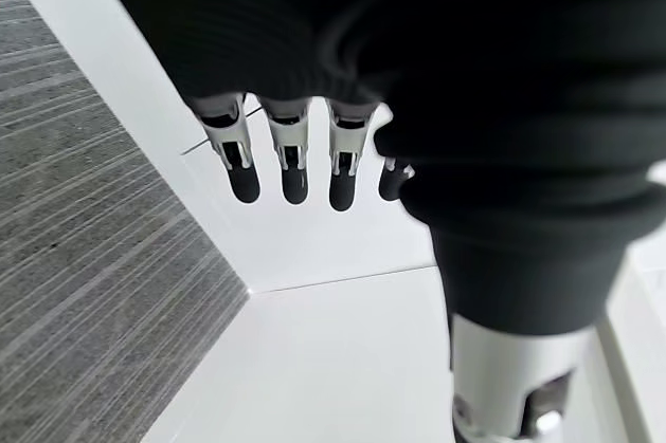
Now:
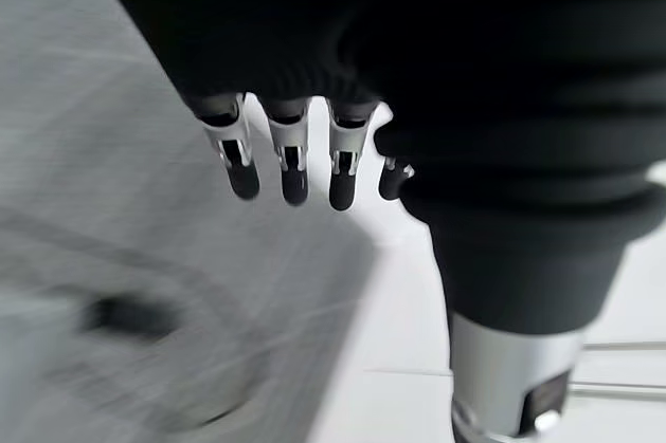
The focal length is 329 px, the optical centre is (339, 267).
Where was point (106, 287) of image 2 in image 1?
out of view
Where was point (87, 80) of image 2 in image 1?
out of view
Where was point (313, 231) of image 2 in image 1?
[148, 265]
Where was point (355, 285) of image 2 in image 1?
[190, 340]
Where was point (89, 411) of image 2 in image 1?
out of view
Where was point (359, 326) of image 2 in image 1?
[182, 393]
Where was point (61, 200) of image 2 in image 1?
out of view
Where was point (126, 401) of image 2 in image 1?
out of view
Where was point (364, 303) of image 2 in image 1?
[198, 364]
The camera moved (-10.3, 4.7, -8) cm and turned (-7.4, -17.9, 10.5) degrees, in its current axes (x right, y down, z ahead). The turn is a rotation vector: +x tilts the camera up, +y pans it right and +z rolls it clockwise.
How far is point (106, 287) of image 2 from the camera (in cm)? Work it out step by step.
In image 1: out of view, so can't triangulate
Estimated depth ≈ 57.7 cm
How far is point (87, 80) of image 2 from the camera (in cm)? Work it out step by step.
In image 1: out of view, so can't triangulate
Estimated depth ≈ 62.5 cm
